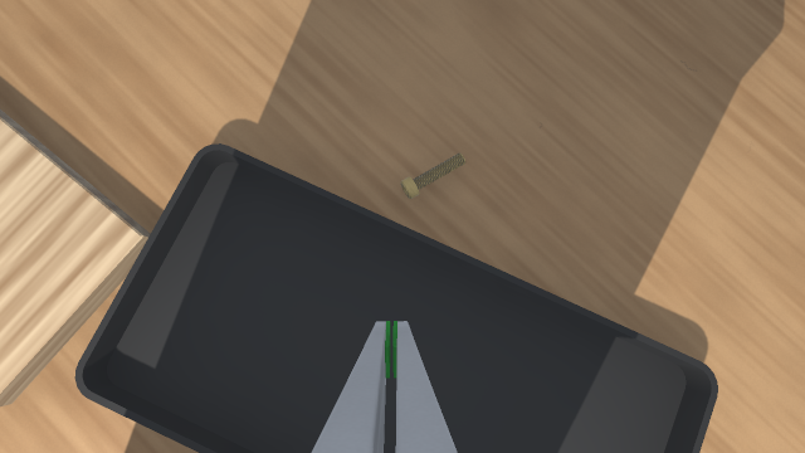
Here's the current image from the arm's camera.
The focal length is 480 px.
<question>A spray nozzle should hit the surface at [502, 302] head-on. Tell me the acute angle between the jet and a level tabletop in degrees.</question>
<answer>Approx. 90°.</answer>
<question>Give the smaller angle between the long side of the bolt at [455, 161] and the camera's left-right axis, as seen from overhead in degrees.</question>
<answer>Approx. 31°.</answer>
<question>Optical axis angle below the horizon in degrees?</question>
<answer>Approx. 80°.</answer>
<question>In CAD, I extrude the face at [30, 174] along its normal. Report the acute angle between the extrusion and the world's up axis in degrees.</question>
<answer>Approx. 0°.</answer>
